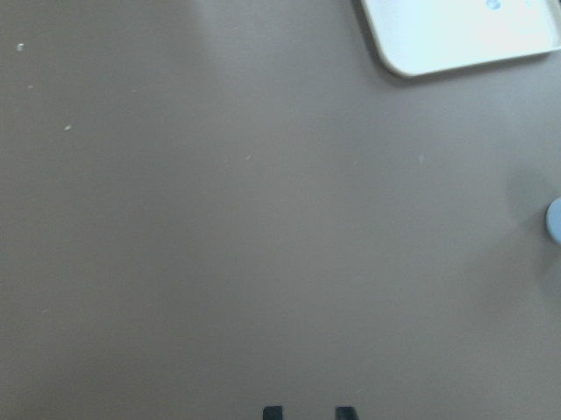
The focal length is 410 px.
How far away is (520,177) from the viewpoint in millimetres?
486

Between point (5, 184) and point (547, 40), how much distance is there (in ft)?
2.143

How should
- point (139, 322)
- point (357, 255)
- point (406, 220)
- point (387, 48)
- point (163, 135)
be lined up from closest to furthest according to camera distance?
1. point (139, 322)
2. point (163, 135)
3. point (357, 255)
4. point (406, 220)
5. point (387, 48)

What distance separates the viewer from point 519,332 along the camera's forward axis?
443 mm

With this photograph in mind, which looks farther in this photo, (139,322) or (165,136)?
(165,136)

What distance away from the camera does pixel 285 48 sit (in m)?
0.417

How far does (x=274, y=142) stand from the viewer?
1.290ft

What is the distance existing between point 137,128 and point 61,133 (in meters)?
0.059

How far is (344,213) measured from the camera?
40.3cm

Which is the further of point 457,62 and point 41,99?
point 457,62

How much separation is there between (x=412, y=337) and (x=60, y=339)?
0.311 m

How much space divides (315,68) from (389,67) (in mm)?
87

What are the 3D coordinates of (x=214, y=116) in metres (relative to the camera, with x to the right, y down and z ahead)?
(-0.062, -0.089, 0.379)

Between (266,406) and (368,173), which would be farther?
(368,173)

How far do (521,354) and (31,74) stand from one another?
0.546 metres

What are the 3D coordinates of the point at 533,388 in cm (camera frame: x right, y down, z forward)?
(27.1, 18.9, 43.5)

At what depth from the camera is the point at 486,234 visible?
0.454m

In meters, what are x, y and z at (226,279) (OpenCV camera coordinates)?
(-0.047, 0.058, 0.354)

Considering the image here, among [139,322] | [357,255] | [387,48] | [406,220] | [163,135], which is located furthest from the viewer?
[387,48]

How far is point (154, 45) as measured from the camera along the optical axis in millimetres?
374

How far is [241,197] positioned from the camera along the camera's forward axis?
1.222 feet

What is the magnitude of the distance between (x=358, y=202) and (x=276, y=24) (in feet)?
0.660

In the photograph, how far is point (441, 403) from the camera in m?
0.397
